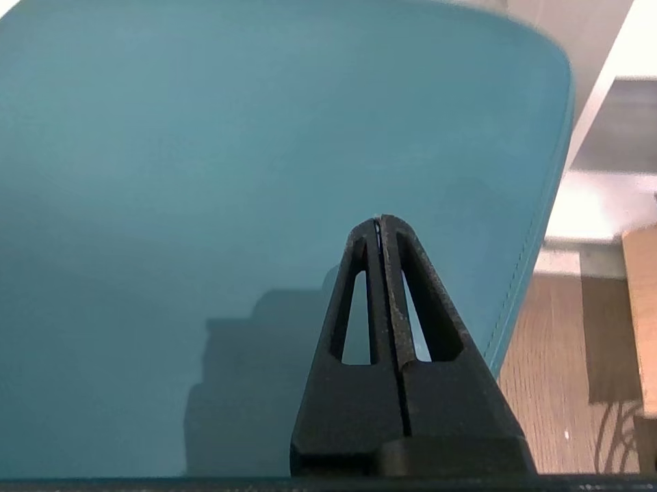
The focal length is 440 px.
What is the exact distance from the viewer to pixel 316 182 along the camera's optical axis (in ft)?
0.69

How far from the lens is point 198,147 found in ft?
0.75

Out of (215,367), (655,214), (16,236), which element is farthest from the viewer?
(655,214)

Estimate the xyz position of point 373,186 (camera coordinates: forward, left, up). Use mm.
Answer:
(207, -22, 28)

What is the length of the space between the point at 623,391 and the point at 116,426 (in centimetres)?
80.7

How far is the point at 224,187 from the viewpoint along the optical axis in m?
0.22

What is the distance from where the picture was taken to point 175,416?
173 millimetres

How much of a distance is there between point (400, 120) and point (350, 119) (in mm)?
26

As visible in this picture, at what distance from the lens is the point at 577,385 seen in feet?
2.38

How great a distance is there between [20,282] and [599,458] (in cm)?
79.7

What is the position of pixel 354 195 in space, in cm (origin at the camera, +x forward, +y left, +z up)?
(20.4, -1.3, 2.4)

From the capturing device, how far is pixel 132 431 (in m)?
0.17

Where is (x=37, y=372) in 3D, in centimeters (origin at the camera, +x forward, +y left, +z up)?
(18.8, 12.2, -5.4)

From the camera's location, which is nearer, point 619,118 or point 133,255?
point 133,255

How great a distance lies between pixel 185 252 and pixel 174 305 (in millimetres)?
25

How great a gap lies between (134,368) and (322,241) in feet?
0.31

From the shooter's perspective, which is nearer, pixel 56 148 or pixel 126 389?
pixel 126 389

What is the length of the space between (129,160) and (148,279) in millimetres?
70

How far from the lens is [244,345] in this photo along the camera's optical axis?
18.1cm

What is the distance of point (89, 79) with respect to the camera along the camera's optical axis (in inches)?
10.35

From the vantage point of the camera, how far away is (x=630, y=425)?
2.234 ft

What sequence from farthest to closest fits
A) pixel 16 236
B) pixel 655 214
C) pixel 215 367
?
pixel 655 214 → pixel 16 236 → pixel 215 367

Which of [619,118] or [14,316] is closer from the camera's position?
[14,316]
